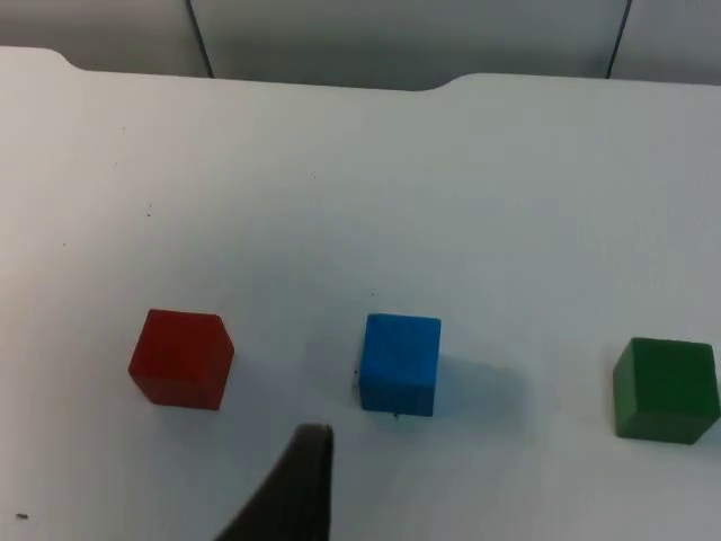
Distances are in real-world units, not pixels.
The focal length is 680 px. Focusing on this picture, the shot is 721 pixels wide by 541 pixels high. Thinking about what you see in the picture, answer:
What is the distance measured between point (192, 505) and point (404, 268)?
0.229 metres

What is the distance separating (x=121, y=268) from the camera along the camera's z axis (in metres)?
0.550

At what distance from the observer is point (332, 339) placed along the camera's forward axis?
50.3 centimetres

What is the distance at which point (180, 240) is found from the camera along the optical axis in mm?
562

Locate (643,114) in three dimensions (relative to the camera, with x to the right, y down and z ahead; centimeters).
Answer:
(24.9, -15.4, 60.6)

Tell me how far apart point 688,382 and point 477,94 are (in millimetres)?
334

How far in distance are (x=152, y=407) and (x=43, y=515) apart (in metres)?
0.094

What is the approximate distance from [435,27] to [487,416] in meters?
0.378

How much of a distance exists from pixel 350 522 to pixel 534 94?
413mm

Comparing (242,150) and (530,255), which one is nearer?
(530,255)

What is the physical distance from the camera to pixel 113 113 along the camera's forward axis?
0.651m

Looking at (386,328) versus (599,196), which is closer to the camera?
(386,328)

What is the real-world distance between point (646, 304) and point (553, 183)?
0.129 metres

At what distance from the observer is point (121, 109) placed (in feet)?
2.144

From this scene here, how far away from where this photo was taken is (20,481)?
459 millimetres

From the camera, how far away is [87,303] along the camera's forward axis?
53.4 cm

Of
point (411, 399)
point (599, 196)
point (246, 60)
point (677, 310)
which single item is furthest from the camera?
point (246, 60)

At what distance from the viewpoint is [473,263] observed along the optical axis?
532 mm

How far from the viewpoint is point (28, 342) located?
0.518 m

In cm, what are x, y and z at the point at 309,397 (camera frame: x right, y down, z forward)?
(-3.5, 7.5, 47.9)

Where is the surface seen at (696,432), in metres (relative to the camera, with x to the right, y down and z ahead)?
(0.207, 0.087, 0.426)

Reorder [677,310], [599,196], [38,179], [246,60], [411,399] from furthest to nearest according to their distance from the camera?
[246,60] → [38,179] → [599,196] → [677,310] → [411,399]
